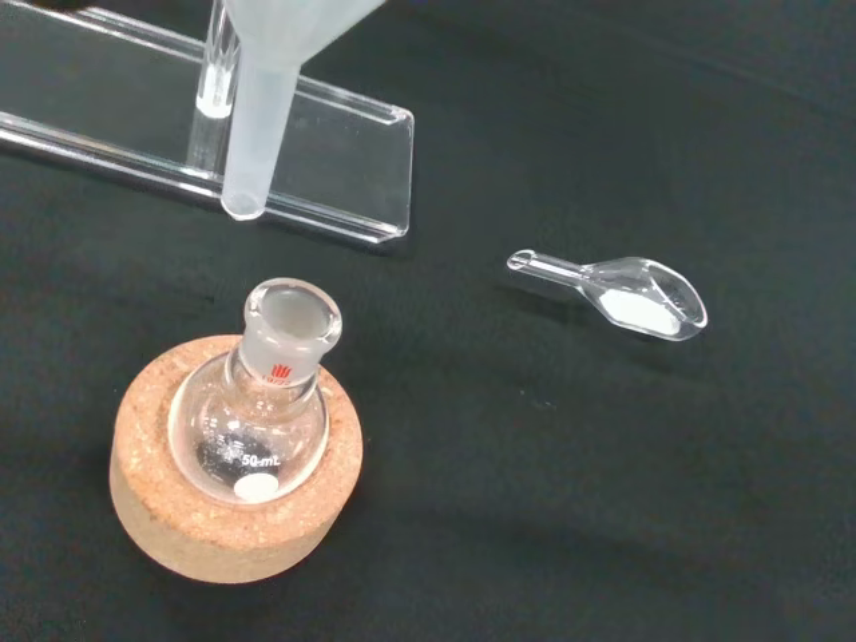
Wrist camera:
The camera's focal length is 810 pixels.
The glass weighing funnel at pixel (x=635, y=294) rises 0.027m from the table.
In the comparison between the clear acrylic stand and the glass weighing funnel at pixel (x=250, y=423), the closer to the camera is the glass weighing funnel.
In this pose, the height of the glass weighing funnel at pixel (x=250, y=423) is 0.091m.
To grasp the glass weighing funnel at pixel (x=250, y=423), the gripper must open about 0.044m.
